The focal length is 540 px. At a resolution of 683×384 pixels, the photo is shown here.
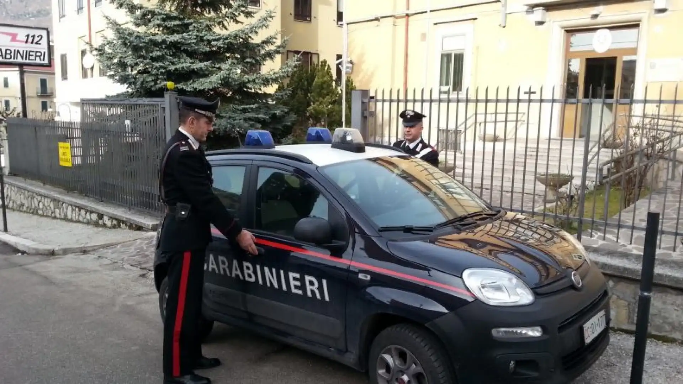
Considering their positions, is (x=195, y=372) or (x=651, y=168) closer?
(x=195, y=372)

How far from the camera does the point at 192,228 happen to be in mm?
3773

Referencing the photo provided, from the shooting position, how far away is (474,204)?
13.6ft

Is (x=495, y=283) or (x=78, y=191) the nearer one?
(x=495, y=283)

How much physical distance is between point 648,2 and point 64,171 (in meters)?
13.3

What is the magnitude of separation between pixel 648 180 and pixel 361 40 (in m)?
11.0

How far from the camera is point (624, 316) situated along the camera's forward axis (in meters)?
4.75

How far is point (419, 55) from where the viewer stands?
52.0ft

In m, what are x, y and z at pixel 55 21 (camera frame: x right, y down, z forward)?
(-14.76, -8.79, 27.69)

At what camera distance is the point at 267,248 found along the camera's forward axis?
3863mm

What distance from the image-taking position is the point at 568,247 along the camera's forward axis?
354 centimetres

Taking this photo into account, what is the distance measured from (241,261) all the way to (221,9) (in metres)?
9.13

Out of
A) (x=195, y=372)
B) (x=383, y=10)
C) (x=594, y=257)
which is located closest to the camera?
(x=195, y=372)

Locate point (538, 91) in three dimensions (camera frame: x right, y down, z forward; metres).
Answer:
(4.77, -2.43, 12.97)

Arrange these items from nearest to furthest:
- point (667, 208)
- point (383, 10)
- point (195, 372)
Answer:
point (195, 372) → point (667, 208) → point (383, 10)

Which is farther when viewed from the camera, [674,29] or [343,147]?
[674,29]

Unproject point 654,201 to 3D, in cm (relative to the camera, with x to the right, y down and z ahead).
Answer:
(433, 13, 743)

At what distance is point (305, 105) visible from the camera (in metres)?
13.6

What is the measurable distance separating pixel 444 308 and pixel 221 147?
29.4 feet

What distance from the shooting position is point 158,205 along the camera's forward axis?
930 centimetres

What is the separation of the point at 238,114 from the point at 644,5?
351 inches

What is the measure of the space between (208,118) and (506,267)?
226 cm

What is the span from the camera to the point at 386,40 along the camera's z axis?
54.3ft
